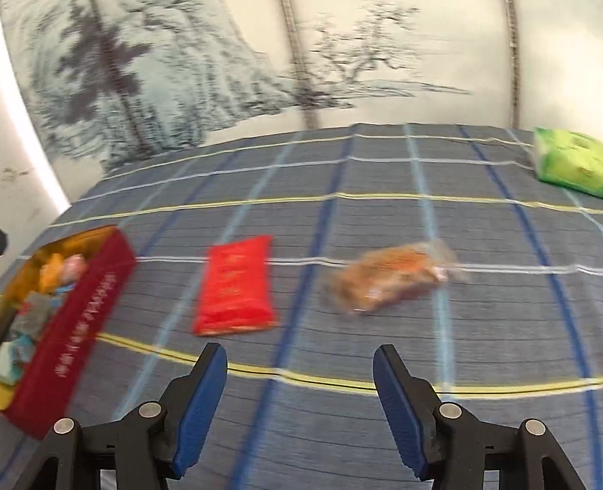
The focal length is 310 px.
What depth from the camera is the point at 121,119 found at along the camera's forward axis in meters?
0.749

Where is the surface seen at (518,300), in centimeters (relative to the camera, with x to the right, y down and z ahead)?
(16.1, 3.7, 18.5)

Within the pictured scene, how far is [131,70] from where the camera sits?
2.142 feet

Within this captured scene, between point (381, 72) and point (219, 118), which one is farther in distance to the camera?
point (219, 118)

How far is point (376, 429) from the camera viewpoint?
141 millimetres

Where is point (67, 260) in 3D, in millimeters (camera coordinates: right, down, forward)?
(-285, 13, 298)

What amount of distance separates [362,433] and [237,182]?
1.240 ft

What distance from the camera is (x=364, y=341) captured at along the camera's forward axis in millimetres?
189

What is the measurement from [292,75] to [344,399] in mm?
692

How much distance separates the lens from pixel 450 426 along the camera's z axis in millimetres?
62

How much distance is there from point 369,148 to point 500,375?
0.385 metres

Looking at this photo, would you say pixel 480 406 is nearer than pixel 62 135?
Yes

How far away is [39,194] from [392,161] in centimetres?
127.1

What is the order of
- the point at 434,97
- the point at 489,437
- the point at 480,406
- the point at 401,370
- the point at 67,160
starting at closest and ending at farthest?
the point at 489,437, the point at 401,370, the point at 480,406, the point at 434,97, the point at 67,160

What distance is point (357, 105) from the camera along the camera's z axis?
65.9 centimetres

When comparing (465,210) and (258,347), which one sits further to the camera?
(465,210)

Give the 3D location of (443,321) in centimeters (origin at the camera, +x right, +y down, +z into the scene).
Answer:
(9.6, 5.0, 18.8)

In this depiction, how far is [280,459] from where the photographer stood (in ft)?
0.445

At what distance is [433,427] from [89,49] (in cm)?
103.9

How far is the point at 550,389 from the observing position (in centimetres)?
12.6

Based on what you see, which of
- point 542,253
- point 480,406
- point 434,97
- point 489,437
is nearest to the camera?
point 489,437

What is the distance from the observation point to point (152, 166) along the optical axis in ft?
2.143

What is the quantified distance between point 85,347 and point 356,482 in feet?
0.798
